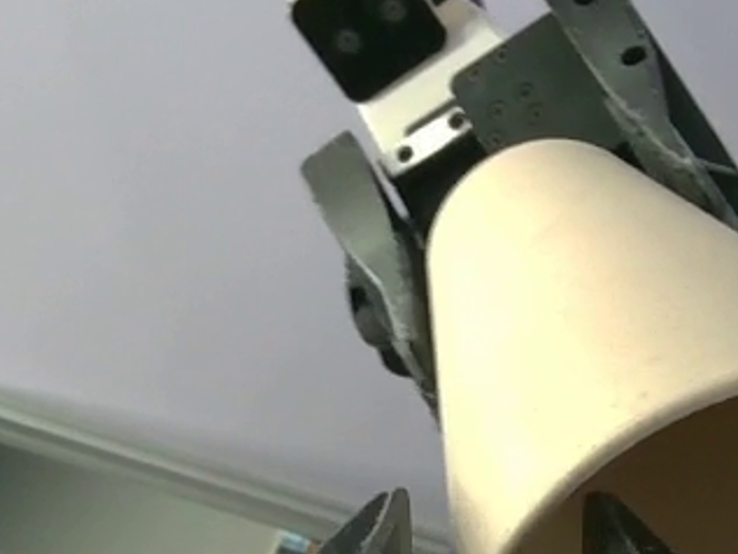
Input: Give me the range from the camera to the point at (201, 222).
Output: 77.3cm
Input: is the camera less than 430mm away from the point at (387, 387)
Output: no
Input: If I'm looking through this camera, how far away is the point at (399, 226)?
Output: 27.3cm
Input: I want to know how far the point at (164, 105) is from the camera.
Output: 74.3cm
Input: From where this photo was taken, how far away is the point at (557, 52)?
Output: 28.8cm
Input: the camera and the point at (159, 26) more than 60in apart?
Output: no
